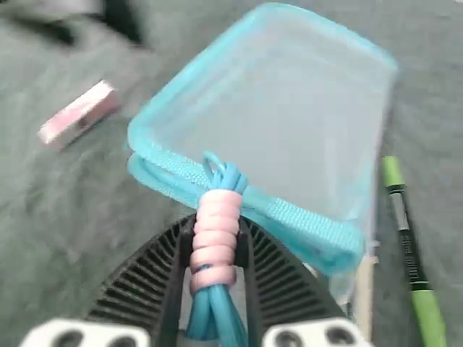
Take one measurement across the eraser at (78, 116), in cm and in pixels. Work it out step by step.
Physical size ≈ 2.5 cm
Edges: (70, 104), (87, 128)
Size in the image = √((87 − 70)² + (128 − 104)²) = 29 px
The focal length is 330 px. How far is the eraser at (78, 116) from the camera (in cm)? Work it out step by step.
Distance from the camera = focal length × physical size ÷ size in the image = 330 × 2.5 ÷ 29 = 28.4 cm
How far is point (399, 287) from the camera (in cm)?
21.8
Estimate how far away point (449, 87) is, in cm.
28.9
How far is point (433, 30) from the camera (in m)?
0.32
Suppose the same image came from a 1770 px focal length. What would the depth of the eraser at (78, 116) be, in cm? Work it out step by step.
Distance from the camera = focal length × physical size ÷ size in the image = 1770 × 2.5 ÷ 29 = 152.6 cm
